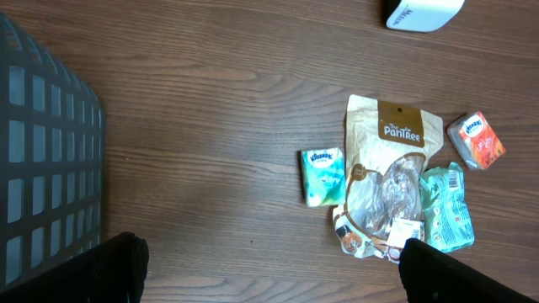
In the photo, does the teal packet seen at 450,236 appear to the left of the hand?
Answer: no
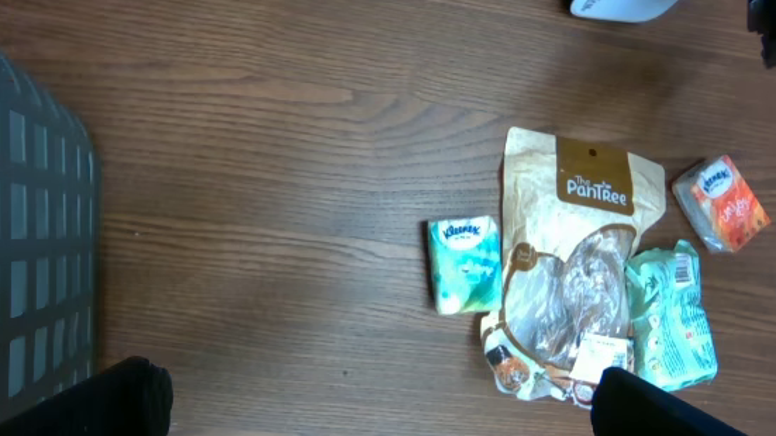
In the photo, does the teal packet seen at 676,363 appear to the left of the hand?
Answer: no
